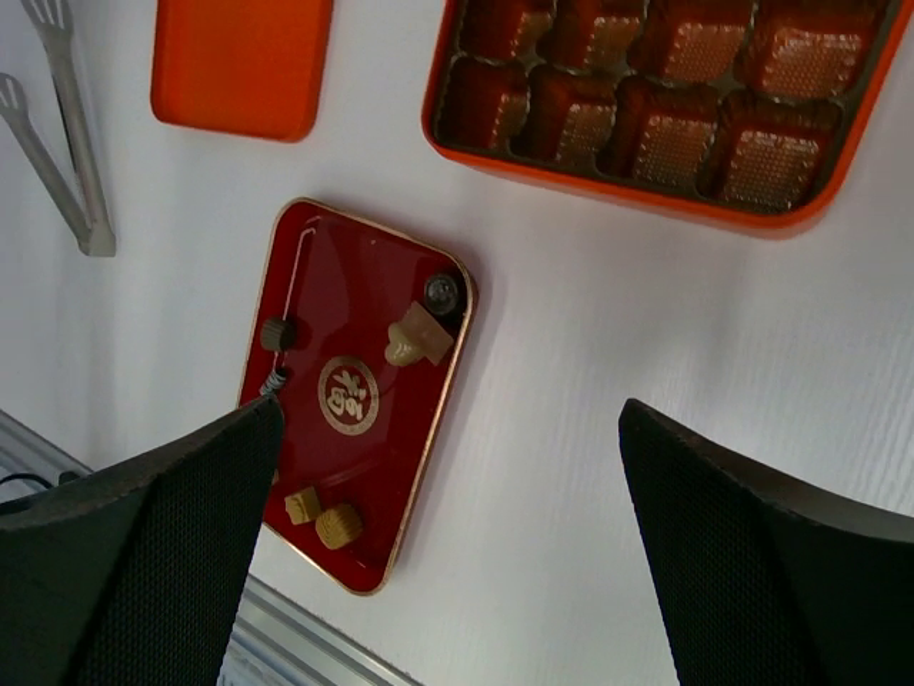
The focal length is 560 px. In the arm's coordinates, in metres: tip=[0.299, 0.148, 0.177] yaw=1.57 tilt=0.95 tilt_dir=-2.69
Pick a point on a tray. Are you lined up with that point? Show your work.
Tray: pixel (344, 277)
Where the gripper would land if it went straight down: (619, 362)
Error right in the image ≈ -0.187 m
Error up in the image ≈ 0.049 m
Image right, in the arm's axes = (cos(yaw), sin(yaw)) = (cos(1.57), sin(1.57)) = (0.001, 1.000)
Image up, in the arm's axes = (-sin(yaw), cos(yaw)) = (-1.000, 0.001)
Move = error right · image right + error up · image up = -0.187 · (0.001, 1.000) + 0.049 · (-1.000, 0.001) = (-0.049, -0.187) m
Goal = tip + move = (0.299, 0.148) + (-0.049, -0.187) = (0.250, -0.039) m
Length of the move = √((-0.049)² + (-0.187)²) = 0.193 m
Lined up (within 0.02 m)? 0.193 ≥ 0.02, so no
